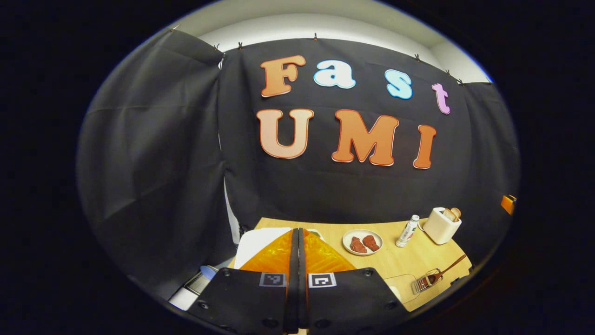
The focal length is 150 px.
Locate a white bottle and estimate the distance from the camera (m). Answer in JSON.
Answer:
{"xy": [407, 231], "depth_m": 0.483}

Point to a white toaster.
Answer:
(441, 225)

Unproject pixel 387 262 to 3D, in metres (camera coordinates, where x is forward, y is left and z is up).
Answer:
(0.436, -0.383, -0.461)

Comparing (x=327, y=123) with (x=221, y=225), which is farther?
(x=221, y=225)

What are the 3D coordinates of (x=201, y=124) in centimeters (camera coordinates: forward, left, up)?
(70.8, 57.4, 29.6)

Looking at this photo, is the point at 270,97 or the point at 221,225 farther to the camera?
the point at 221,225

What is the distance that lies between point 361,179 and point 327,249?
72.7 cm

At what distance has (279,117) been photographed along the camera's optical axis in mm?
774

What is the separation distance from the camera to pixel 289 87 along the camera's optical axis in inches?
27.95

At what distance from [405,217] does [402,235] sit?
11.96 inches

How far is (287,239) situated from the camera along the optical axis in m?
0.124

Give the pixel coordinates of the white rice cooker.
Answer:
(258, 241)

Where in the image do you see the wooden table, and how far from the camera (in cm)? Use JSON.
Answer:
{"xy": [395, 258], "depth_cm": 44.6}

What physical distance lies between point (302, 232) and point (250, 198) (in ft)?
3.216

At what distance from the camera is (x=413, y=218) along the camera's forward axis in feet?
1.560

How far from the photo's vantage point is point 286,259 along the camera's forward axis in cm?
9.0

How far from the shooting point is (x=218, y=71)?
72.1cm

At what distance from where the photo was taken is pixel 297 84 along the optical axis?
0.696m

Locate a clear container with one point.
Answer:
(400,287)

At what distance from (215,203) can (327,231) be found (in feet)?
2.437

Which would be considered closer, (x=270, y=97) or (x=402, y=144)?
(x=402, y=144)

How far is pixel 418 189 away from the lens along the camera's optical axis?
2.201 feet

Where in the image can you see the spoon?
(452, 265)
